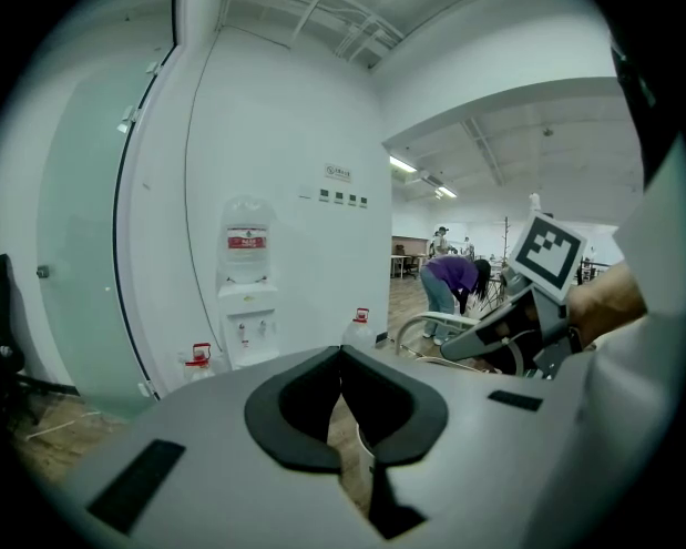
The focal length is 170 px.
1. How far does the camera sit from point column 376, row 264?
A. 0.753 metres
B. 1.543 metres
B.
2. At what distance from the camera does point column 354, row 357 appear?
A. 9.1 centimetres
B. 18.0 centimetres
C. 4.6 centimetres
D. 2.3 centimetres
A.
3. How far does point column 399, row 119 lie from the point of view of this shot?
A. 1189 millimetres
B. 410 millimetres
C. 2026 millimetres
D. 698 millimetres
A.
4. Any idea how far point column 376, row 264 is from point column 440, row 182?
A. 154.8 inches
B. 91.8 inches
A.
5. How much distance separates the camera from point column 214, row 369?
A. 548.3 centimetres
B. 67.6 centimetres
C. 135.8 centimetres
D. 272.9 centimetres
B.
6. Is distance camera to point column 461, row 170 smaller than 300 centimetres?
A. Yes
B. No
B.
